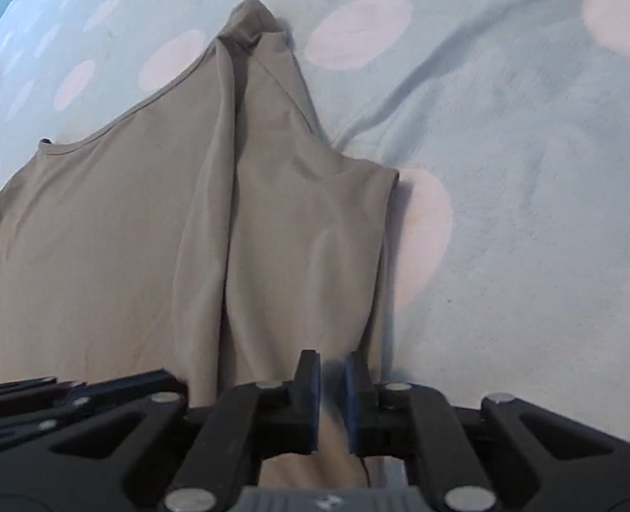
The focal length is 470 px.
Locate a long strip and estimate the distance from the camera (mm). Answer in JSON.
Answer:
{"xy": [301, 215], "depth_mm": 216}

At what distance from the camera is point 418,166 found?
20.2cm

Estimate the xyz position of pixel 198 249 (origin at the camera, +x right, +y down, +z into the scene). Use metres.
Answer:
(-0.060, -0.003, 0.241)

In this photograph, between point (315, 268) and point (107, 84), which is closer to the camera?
point (315, 268)

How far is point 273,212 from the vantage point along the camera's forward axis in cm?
22.6

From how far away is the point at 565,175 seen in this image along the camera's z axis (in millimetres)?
167

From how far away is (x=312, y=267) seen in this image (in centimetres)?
20.2

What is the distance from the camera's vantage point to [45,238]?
0.351 metres

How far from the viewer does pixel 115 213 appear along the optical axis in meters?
0.307

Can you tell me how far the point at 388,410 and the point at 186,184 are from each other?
8.55 inches

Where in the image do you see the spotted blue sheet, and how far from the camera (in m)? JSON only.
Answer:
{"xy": [563, 107], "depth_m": 0.177}

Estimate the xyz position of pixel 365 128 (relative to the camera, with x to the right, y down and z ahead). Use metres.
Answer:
(0.024, -0.062, 0.225)

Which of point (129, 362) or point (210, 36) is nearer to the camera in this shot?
point (129, 362)

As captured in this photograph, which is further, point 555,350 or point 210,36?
point 210,36

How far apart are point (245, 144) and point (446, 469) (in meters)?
0.223

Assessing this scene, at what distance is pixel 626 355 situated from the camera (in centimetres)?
13.4

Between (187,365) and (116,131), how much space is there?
0.229 meters

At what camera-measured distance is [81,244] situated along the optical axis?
318mm

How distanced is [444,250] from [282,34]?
0.185m
